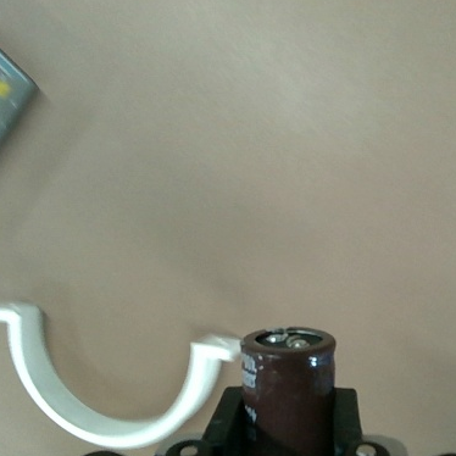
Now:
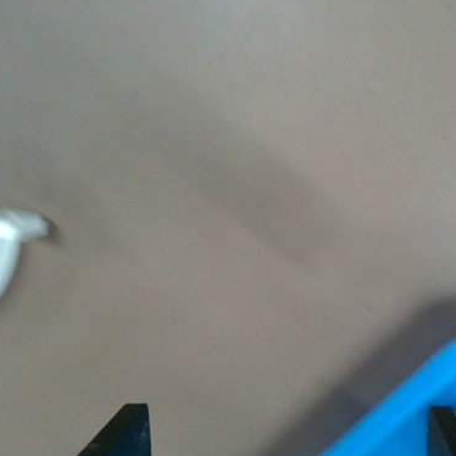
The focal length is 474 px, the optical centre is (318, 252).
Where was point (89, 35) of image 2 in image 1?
[280, 198]
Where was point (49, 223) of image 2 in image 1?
[245, 343]
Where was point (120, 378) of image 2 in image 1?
out of view
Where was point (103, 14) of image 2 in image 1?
[290, 182]
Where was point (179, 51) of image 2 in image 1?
[351, 205]
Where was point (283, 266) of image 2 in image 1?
[443, 371]
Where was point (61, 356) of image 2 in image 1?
hidden
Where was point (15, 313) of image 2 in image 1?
hidden
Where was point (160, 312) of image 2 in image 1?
hidden
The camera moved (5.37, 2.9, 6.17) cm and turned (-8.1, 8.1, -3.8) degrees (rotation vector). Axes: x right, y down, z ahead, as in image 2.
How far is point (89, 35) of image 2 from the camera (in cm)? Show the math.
Match in image 1: (280, 198)
Lens distortion: small
With the camera's turn undone = (280, 198) rotated by (8.1, -8.1, 3.8) degrees = (215, 122)
Parallax in x = 215 - 89 = 126 px
Pixels from centre = 215 - 318 = -103 px
Depth = (focal length * move right - pixels from centre * move ahead) / parallax = (474 * 5.37 - (-103) * 6.17) / 126 = (2545.38 - (-635.51)) / 126 = 3180.89 / 126 = 25.2 cm
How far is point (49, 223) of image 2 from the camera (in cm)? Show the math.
Match in image 1: (245, 343)
Lens distortion: small
With the camera's turn undone = (245, 343) rotated by (8.1, -8.1, 3.8) degrees = (172, 269)
Parallax in x = 172 - 49 = 123 px
Pixels from centre = 172 - 318 = -146 px
Depth = (focal length * move right - pixels from centre * move ahead) / parallax = (474 * 5.37 - (-146) * 6.17) / 123 = (2545.38 - (-900.82)) / 123 = 3446.2 / 123 = 28.0 cm
